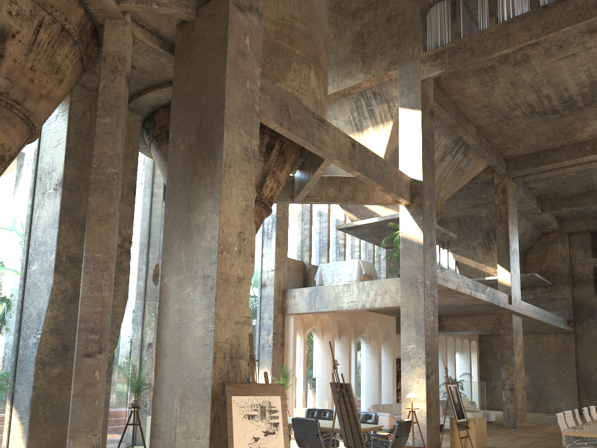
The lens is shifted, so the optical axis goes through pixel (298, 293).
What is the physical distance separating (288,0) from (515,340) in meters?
13.2

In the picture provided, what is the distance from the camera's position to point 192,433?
231 inches

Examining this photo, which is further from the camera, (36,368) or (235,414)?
(36,368)

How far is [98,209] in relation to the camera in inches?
257

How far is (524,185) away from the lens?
811 inches

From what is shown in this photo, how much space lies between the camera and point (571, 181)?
2020 cm

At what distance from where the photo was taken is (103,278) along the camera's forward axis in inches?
252

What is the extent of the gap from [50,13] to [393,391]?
1592 centimetres

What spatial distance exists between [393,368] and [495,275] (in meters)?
9.08

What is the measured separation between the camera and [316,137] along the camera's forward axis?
9.29m

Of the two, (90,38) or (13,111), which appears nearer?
(13,111)

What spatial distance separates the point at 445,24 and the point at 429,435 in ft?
32.5

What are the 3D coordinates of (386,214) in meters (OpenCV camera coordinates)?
(2.69, -2.38, 15.59)

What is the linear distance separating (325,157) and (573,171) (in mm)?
13885

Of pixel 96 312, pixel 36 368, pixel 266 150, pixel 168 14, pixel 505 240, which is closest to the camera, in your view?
pixel 96 312

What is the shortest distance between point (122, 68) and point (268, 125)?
247 centimetres

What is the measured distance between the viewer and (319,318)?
16.3 metres

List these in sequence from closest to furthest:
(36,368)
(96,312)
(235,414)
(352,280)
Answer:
1. (235,414)
2. (96,312)
3. (36,368)
4. (352,280)

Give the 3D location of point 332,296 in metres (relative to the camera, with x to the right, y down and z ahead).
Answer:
(0.92, 0.07, 13.80)

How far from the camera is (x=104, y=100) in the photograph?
6750mm

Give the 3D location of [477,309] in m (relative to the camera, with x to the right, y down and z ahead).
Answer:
(5.88, 0.53, 16.87)

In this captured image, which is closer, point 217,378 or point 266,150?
point 217,378

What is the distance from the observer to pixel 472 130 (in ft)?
51.7
